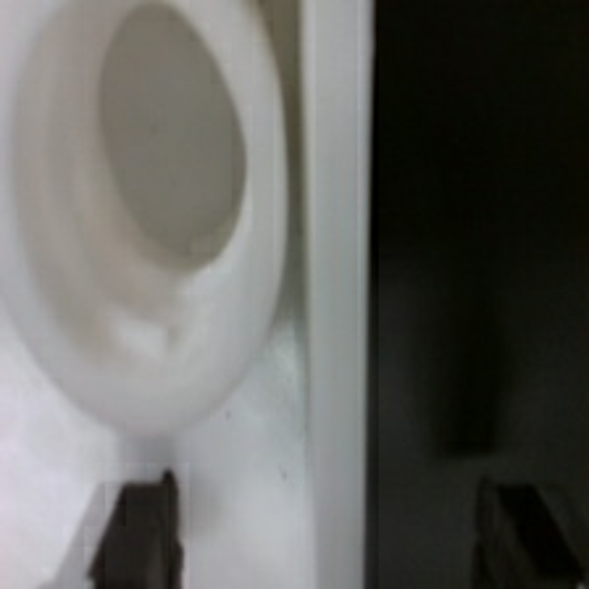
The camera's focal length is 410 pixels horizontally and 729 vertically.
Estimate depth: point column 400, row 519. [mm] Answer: 112
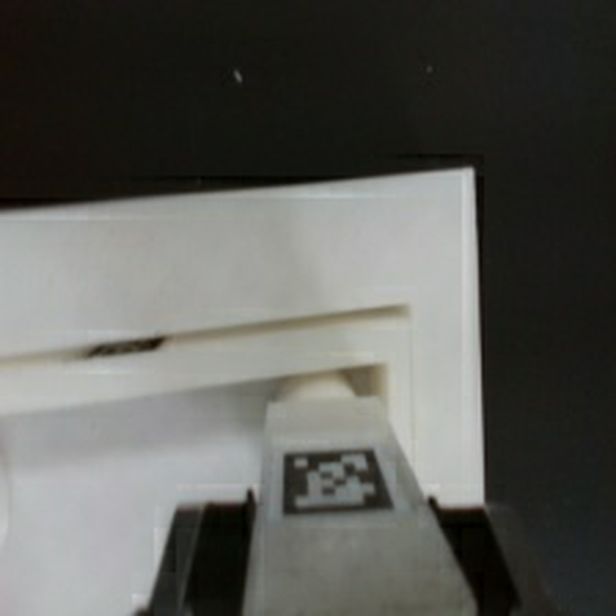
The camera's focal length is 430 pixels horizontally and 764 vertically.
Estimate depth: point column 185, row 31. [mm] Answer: 139
